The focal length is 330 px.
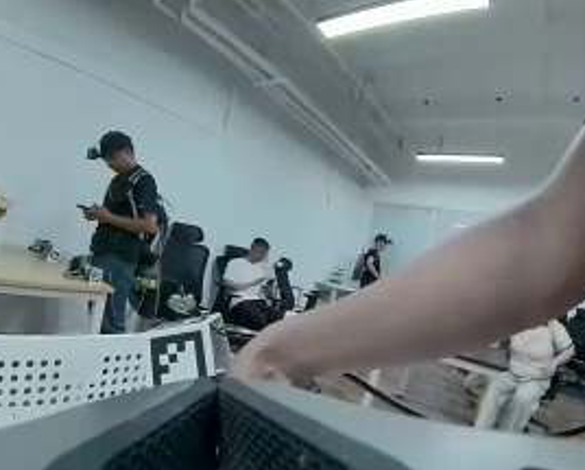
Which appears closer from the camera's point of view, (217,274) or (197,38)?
(197,38)

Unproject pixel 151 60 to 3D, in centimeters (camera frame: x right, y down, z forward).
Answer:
(-118.2, -154.7, 247.2)

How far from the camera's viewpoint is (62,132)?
6.386ft

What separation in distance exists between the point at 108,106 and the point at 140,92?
1.119ft

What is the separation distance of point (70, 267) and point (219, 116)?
2311 millimetres

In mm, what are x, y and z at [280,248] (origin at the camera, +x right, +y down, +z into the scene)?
(-154, 177, 4424)

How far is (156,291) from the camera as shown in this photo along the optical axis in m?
2.107

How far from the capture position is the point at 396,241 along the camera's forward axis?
19.697 ft

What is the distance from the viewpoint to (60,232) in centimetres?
205.3

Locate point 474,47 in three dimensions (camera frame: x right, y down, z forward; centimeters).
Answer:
(213.4, -203.3, 330.8)

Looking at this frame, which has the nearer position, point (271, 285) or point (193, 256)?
point (193, 256)

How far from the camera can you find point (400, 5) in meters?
1.928

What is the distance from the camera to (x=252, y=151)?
3.715m

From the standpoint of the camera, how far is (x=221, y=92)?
3210 mm

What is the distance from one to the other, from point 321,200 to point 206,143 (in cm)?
246.8

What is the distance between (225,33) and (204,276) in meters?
2.300

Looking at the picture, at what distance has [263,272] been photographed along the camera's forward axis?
3.370 metres

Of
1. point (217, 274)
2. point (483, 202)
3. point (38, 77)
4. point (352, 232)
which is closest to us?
point (38, 77)

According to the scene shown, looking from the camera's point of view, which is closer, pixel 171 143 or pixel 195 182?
pixel 171 143

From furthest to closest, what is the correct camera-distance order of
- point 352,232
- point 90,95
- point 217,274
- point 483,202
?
point 352,232, point 483,202, point 217,274, point 90,95

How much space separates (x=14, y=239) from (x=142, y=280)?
0.994 meters

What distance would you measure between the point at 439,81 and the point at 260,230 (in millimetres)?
3136

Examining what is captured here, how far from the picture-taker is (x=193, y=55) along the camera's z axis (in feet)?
9.288
